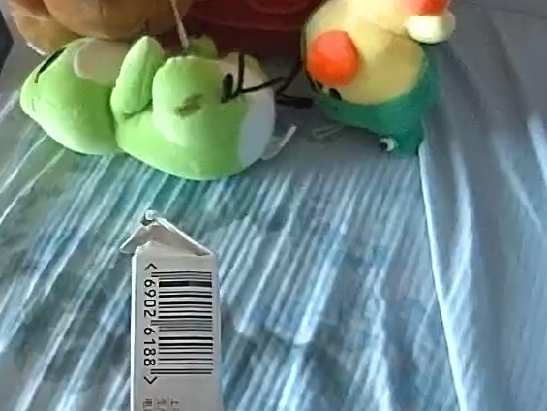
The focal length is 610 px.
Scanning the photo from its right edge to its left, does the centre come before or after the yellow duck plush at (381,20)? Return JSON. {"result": "after"}
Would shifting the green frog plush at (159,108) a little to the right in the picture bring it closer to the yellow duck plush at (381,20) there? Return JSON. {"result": "yes"}
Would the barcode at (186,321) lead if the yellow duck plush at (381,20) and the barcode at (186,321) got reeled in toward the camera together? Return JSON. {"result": "yes"}
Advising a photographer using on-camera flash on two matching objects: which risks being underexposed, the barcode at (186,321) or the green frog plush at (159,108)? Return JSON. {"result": "the green frog plush"}
